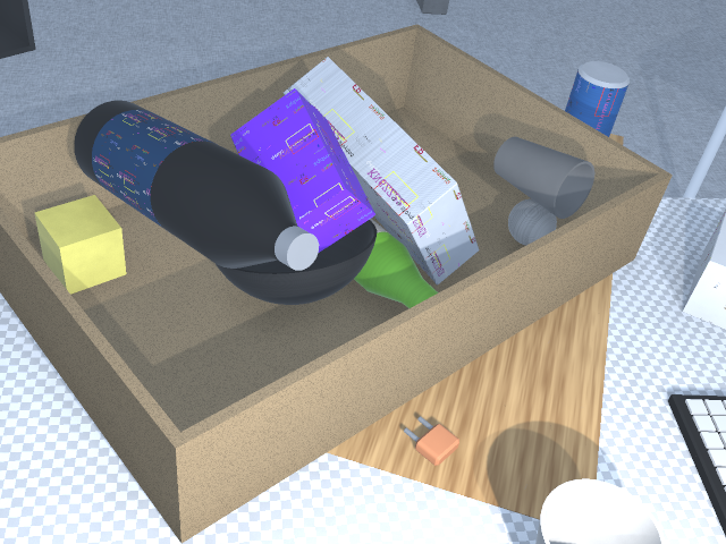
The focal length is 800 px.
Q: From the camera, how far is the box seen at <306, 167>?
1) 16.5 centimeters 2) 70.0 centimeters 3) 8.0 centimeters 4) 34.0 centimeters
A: 2)
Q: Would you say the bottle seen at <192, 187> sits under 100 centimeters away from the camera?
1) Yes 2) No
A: 1)
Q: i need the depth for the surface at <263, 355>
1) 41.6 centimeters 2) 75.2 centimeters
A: 2)
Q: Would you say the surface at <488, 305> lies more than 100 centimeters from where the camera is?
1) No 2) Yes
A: 1)
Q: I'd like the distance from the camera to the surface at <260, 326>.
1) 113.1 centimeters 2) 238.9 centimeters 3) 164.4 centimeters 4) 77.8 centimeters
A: 4)
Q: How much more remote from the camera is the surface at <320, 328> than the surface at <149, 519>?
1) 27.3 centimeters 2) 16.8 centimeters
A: 2)
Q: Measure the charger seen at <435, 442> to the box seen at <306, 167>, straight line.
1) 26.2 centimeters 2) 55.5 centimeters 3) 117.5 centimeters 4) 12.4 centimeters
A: 1)
